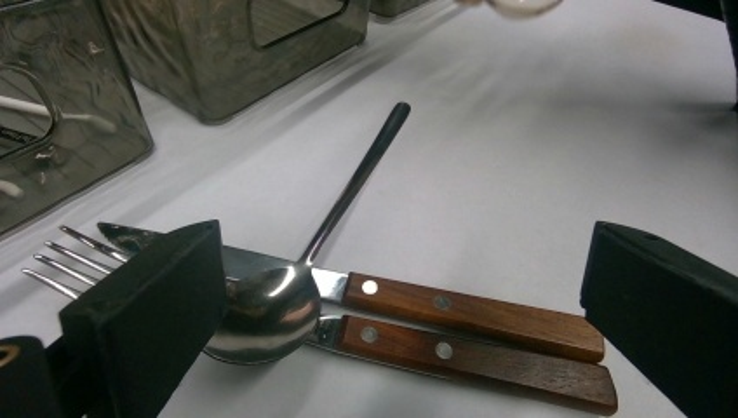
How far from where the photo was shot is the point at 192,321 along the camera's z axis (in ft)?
0.238

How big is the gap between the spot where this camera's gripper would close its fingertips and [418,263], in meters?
0.056

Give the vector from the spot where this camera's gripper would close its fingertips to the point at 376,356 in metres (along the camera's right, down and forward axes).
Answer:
(-0.007, 0.043, 0.016)

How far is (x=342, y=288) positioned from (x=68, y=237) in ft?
0.372

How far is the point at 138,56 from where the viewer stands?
20.2 centimetres

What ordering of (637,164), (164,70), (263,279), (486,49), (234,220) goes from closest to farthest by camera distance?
(263,279), (234,220), (164,70), (637,164), (486,49)

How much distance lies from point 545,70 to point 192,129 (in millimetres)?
262

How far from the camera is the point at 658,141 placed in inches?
9.95

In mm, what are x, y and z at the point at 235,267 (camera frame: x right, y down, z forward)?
(-53, 23, 149)

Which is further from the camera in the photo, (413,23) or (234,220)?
(413,23)

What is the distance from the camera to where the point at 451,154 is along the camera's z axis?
0.712 ft

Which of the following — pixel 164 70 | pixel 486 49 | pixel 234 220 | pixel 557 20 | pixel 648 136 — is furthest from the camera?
pixel 557 20

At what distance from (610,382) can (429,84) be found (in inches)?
7.95

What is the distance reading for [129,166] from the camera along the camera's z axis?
17.9 cm

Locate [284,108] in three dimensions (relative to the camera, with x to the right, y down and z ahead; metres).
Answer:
(-0.050, -0.060, 0.225)

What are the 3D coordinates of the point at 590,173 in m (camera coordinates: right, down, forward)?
(0.131, -0.021, 0.222)

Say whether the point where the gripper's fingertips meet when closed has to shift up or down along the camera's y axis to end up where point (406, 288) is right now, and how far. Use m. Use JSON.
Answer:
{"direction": "down", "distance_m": 0.023}

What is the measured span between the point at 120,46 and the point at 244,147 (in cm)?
9.2

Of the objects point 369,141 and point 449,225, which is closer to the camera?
point 449,225

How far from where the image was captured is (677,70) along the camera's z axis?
328 mm

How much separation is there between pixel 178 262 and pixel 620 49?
0.410 meters

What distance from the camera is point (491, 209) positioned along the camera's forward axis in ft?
0.632

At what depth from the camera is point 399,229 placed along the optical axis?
0.177 metres

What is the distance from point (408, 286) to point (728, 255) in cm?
17.6

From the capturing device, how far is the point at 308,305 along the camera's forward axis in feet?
0.410

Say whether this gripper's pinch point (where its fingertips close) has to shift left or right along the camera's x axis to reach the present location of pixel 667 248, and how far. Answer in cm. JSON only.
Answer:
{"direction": "right", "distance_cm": 4.9}

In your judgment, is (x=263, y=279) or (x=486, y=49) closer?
(x=263, y=279)
